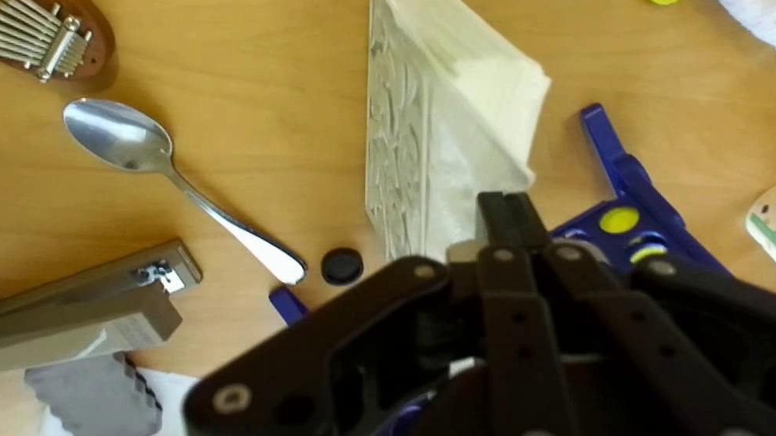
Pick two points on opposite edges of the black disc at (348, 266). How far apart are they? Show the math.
Actual size ≈ 3.2 cm
Edges: (320, 266), (364, 266)
Size in the image = 364 - 320 = 44 px
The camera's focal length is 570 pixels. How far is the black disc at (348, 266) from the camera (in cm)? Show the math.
Distance = focal length · actual size / size in the image = 570 · 3.2 / 44 = 41.5 cm
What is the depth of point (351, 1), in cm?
33.1
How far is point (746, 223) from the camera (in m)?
0.485
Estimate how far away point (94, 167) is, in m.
0.353
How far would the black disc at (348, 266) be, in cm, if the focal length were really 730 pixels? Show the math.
Distance = focal length · actual size / size in the image = 730 · 3.2 / 44 = 53.1 cm
